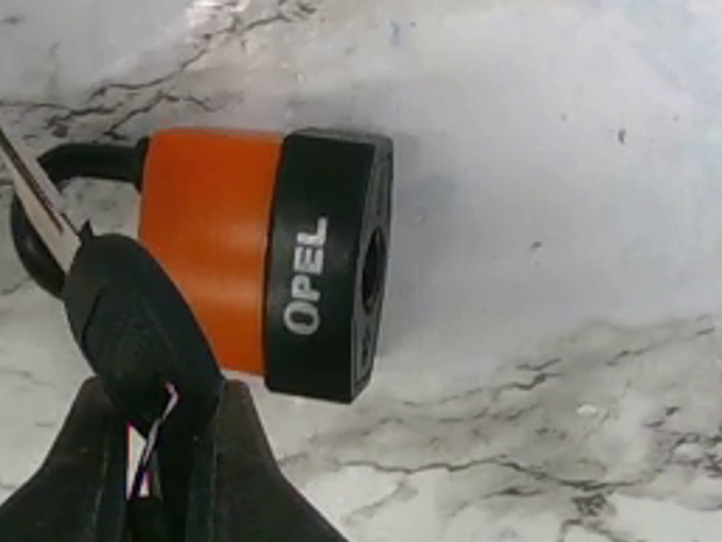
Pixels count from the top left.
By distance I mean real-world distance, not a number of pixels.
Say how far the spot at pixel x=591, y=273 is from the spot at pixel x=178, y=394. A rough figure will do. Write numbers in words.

one hundred seven millimetres

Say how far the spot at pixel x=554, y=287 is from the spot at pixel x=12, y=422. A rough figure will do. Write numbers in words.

one hundred fifteen millimetres

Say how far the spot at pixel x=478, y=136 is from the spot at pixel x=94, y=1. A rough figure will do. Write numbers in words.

seventy-seven millimetres

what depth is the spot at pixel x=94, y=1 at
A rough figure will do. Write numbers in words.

two hundred six millimetres

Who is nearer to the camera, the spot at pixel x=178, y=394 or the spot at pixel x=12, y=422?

the spot at pixel x=178, y=394

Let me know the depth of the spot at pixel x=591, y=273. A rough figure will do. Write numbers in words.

two hundred two millimetres

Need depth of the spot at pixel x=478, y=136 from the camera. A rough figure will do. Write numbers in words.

two hundred millimetres

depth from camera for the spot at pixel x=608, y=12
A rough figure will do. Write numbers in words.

one hundred ninety-three millimetres

